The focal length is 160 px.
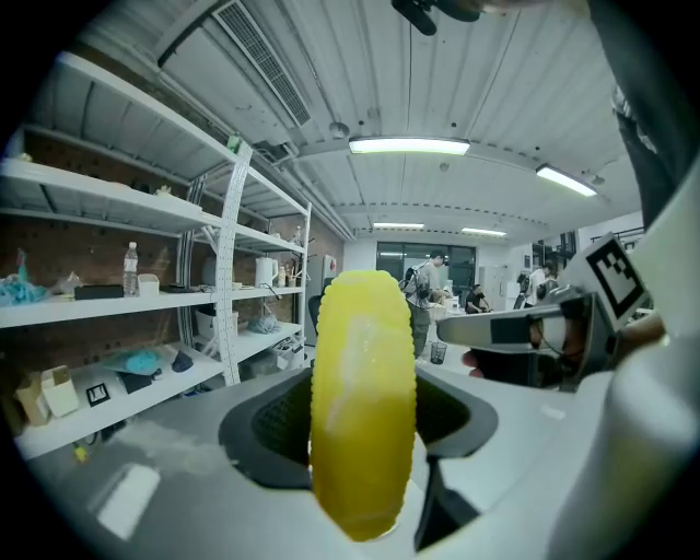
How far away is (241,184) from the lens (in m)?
0.821

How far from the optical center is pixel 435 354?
84.11 inches

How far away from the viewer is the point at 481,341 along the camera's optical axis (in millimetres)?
111

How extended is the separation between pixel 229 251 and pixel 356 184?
254.1 cm

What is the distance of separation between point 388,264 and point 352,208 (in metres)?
2.109

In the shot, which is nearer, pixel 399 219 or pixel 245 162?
pixel 245 162

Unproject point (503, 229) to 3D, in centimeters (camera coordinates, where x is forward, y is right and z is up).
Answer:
(318.0, 368.4, 138.5)

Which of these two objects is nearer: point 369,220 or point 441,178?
point 441,178

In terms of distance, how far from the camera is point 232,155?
695 millimetres

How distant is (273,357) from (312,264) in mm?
1504

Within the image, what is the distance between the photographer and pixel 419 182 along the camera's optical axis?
2382mm

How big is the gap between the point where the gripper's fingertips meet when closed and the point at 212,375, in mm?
1095

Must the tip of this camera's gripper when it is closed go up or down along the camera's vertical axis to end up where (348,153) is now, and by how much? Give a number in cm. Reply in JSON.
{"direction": "up", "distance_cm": 163.2}

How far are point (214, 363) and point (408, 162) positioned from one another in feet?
9.662

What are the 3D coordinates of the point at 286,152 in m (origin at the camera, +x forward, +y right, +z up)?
(1.497, -0.775, 1.493)

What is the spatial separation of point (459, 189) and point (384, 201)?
148.7 centimetres

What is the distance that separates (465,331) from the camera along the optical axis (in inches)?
4.95

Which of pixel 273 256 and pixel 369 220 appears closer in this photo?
pixel 273 256

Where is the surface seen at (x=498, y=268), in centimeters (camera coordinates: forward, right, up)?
(371.7, 393.4, 45.1)

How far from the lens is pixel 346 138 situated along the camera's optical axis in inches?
62.67

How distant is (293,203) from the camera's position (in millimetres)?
1421

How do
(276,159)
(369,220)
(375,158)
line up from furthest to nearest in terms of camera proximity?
(369,220)
(375,158)
(276,159)

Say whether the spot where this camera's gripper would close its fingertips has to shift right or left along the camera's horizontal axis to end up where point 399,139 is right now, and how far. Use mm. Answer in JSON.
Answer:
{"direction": "right", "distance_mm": 397}

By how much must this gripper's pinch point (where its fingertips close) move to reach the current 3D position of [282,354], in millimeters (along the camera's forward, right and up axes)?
(1284, -674, -595)

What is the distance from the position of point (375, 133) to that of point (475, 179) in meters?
1.700

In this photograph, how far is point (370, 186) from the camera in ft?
8.829

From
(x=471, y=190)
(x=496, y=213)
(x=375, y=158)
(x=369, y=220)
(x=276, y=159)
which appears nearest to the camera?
(x=276, y=159)
